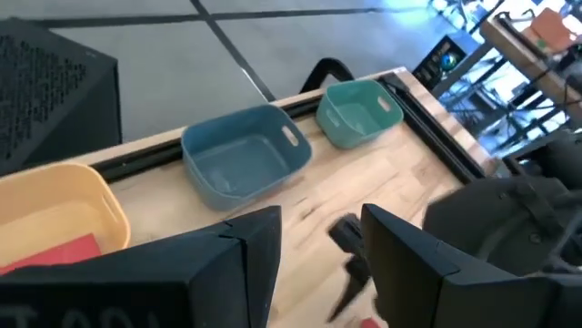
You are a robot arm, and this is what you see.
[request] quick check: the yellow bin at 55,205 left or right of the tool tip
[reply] Confirmed: left.
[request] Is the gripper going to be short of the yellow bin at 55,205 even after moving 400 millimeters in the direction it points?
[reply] no
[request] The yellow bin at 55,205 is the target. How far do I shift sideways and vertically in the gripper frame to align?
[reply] Shift 243 millimeters to the left and 76 millimeters down.
